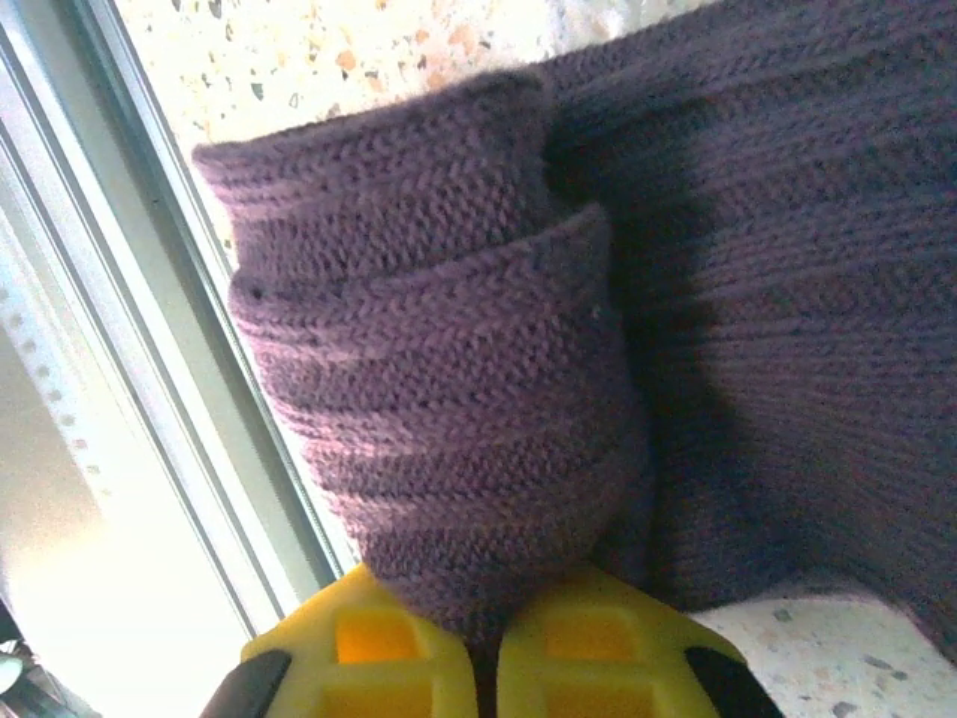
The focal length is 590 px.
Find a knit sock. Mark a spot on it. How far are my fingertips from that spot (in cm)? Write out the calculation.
Where the fingertips would meet: pixel (489, 582), depth ≈ 9.3 cm
Knit sock: pixel (449, 434), depth ≈ 5.9 cm
Ahead = object depth - fingertip depth = 5.9 - 9.3 = -3.4 cm
Right of the fingertips ≈ -0.5 cm
Down from the fingertips ≈ -2.8 cm
Straight-line distance = sqrt(ahead^2 + right^2 + down^2) = sqrt((-3.4)^2 + (-0.5)^2 + (-2.8)^2) = 4.4 cm
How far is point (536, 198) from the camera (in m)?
0.054
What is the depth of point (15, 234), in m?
0.203
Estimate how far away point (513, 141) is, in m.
0.052
